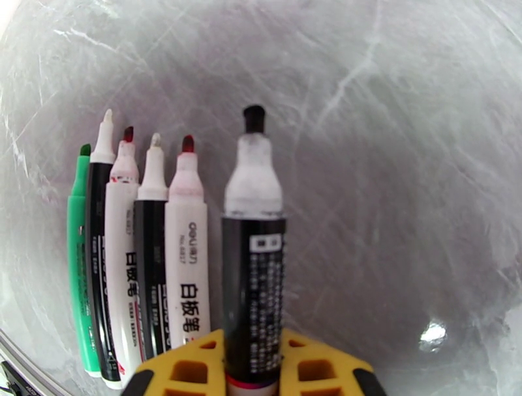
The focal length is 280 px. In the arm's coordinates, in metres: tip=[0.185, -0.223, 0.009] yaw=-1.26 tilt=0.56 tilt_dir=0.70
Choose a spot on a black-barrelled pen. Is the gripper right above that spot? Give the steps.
Black-barrelled pen: pixel (253, 273)
Where the gripper would land: (261, 339)
Error right in the image ≈ 0.005 m (measured in the arm's xy plane; from this camera angle, the point appears left of the landing spot)
Error up in the image ≈ 0.032 m
Image right, in the arm's axes = (cos(yaw), sin(yaw)) = (cos(-1.26), sin(-1.26)) = (0.306, -0.952)
Image up, in the arm's axes = (-sin(yaw), cos(yaw)) = (0.952, 0.306)
Move = error right · image right + error up · image up = 0.005 · (0.306, -0.952) + 0.032 · (0.952, 0.306) = (0.032, 0.005) m
Target = tip + move = (0.185, -0.223) + (0.032, 0.005) = (0.217, -0.218) m
Distance to move = √(0.032² + 0.005²) = 0.032 m
Lined up (within 0.02 m)? 0.032 ≥ 0.02, so no
